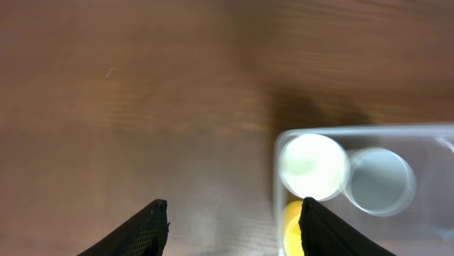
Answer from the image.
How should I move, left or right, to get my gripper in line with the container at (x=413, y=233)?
right
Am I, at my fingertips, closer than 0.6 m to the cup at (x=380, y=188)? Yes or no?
yes
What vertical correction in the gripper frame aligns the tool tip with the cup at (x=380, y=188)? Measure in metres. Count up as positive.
-0.123
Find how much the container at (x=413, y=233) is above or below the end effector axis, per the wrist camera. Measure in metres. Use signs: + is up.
-0.228
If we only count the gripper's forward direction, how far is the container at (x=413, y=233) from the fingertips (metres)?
0.175
